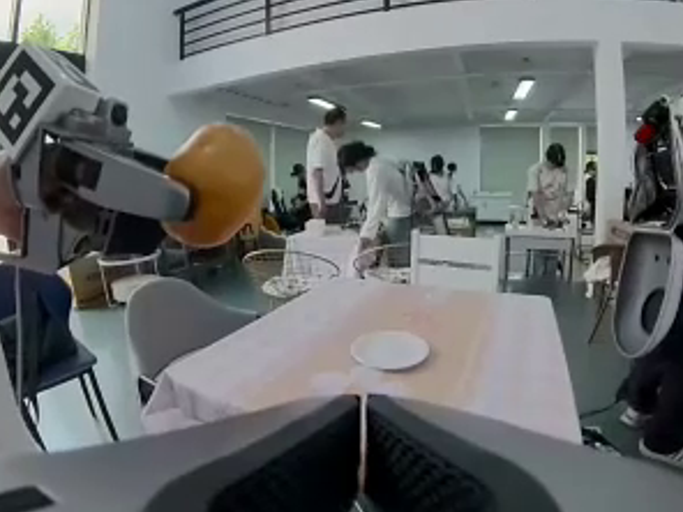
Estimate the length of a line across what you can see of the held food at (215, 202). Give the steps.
Actual size ~ 8.0 cm
Edges: (212, 125), (217, 245)
Size in pixels = sqrt((217 - 212)**2 + (245 - 125)**2) = 120 px
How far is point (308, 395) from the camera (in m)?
0.539
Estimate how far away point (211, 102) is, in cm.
523.4
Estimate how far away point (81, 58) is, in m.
3.371
